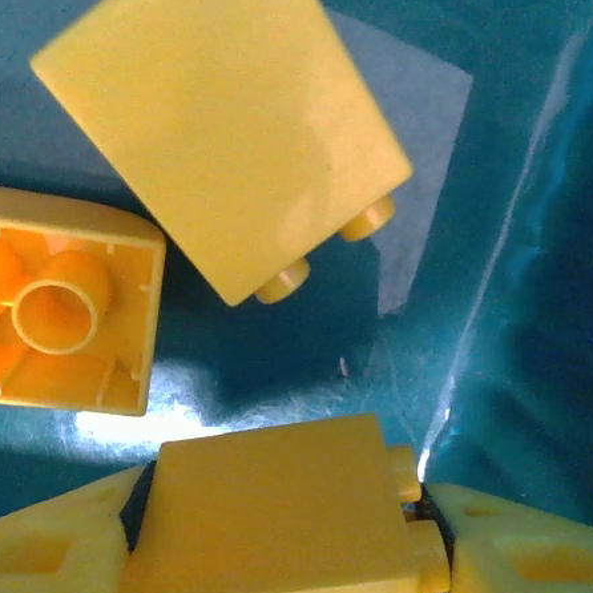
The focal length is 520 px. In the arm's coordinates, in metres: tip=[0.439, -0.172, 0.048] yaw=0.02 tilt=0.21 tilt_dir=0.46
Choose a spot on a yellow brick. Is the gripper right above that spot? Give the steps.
Yellow brick: at (263, 495)
Going straight down, the gripper lands at: (274, 417)
Error right in the picture: about -0.007 m
Error up in the picture: about 0.012 m, ignoring height (the point only appears below the landing spot because of the viewpoint)
Picture right, in the arm's axes = (cos(yaw), sin(yaw)) = (cos(0.02), sin(0.02)) = (1.000, 0.020)
Picture up, in the arm's axes = (-sin(yaw), cos(yaw)) = (-0.020, 1.000)
Move = error right * picture right + error up * picture up = -0.007 * (1.000, 0.020) + 0.012 * (-0.020, 1.000) = (-0.007, 0.012) m
New position = tip + move = (0.439, -0.172) + (-0.007, 0.012) = (0.432, -0.160) m
Length of the move = sqrt((-0.007)^2 + 0.012^2) = 0.014 m
Lined up (within 0.02 m)? 0.014 < 0.02, so yes
